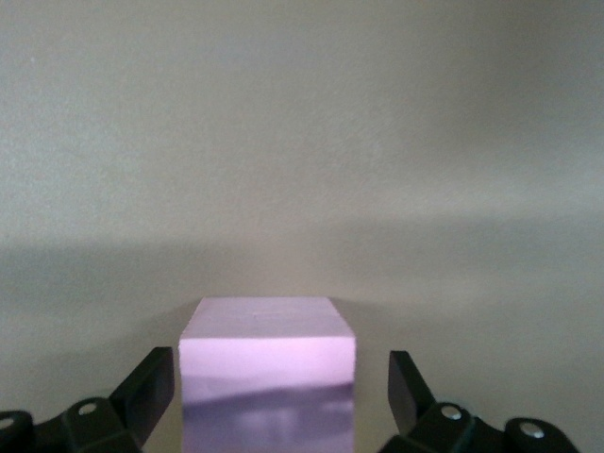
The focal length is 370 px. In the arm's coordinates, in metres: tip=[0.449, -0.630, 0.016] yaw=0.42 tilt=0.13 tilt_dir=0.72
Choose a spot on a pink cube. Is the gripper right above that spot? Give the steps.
Pink cube: at (269, 354)
Where the gripper would land: (282, 368)
Error right in the image ~ -0.005 m
Error up in the image ~ 0.022 m
Image right, in the arm's axes = (cos(yaw), sin(yaw)) = (cos(0.42), sin(0.42)) = (0.913, 0.408)
Image up, in the arm's axes = (-sin(yaw), cos(yaw)) = (-0.408, 0.913)
Move = error right * image right + error up * image up = -0.005 * (0.913, 0.408) + 0.022 * (-0.408, 0.913) = (-0.014, 0.018) m
New position = tip + move = (0.449, -0.630) + (-0.014, 0.018) = (0.435, -0.612) m
Length of the move = sqrt((-0.014)**2 + 0.018**2) = 0.023 m
Lined up (within 0.02 m)? 0.023 >= 0.02, so no
